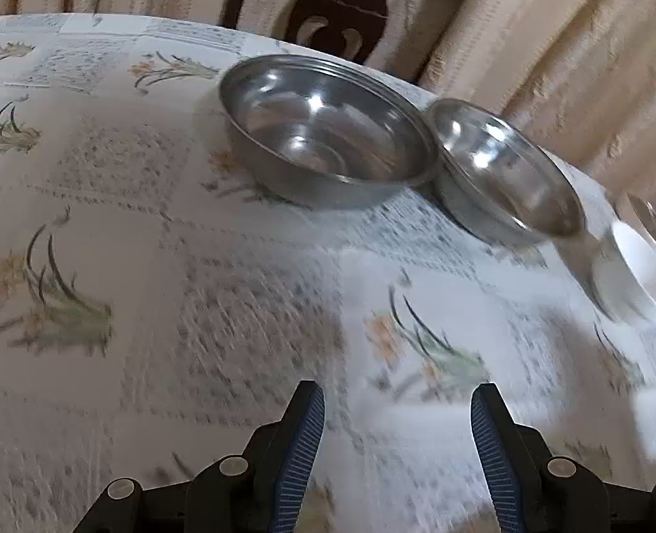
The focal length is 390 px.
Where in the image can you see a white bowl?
(637,266)

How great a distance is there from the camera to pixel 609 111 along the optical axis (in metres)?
0.618

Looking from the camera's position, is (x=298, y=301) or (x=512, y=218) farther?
(x=512, y=218)

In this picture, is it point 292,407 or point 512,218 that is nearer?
point 292,407

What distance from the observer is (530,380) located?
0.706ft

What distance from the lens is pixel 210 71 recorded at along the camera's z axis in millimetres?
302

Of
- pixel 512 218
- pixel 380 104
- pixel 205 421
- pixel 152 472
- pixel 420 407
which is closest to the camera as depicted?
pixel 152 472

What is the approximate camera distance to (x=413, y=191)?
0.292m

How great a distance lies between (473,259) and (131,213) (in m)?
0.224

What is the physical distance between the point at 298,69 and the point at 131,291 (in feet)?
0.610

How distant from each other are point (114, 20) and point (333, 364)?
1.256 ft

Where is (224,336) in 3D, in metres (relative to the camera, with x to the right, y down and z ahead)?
(-0.048, 0.031, 0.172)

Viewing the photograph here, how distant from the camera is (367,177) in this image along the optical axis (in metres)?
0.267

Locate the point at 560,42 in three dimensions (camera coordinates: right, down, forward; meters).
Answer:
(0.385, -0.407, 0.518)

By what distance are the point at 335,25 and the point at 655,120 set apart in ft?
2.141

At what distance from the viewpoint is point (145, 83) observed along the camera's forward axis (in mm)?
265

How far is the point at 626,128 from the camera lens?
23.48 inches

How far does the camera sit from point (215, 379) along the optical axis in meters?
0.158
